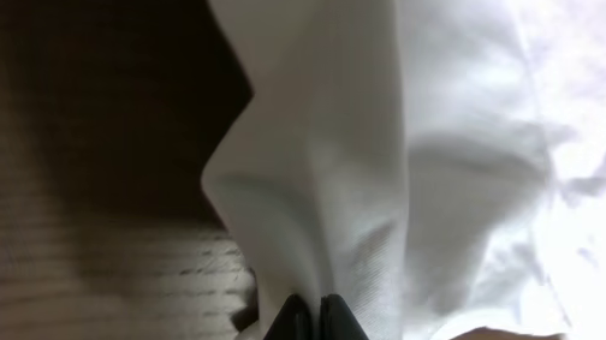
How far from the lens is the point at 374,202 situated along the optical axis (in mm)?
110

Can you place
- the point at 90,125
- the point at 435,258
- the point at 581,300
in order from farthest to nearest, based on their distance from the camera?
the point at 581,300 → the point at 435,258 → the point at 90,125

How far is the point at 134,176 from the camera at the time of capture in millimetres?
96

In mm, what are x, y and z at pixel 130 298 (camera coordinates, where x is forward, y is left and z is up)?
(106, 47, -35)

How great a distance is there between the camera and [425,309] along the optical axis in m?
0.129

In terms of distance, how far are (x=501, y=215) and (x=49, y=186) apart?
0.128 m

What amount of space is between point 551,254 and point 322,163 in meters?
0.094

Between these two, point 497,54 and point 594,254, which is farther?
point 594,254

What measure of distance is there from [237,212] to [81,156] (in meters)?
0.038

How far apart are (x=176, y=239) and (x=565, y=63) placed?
0.396ft

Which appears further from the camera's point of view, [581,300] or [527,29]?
[581,300]

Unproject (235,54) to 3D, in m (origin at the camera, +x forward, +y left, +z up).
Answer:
(0.090, 0.015, 0.026)

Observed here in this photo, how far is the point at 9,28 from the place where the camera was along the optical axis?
3.17 inches

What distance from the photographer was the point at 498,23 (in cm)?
10.1

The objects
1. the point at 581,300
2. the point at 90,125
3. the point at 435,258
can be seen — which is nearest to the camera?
the point at 90,125

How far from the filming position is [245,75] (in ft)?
0.302

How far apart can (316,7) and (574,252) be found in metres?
0.124

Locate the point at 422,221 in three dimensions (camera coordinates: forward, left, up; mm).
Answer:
(117, -36, -16)

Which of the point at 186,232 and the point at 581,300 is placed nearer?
the point at 186,232

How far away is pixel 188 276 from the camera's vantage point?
10.8cm

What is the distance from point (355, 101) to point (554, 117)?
0.214ft

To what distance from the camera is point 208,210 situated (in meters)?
0.103

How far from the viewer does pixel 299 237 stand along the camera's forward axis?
104 millimetres
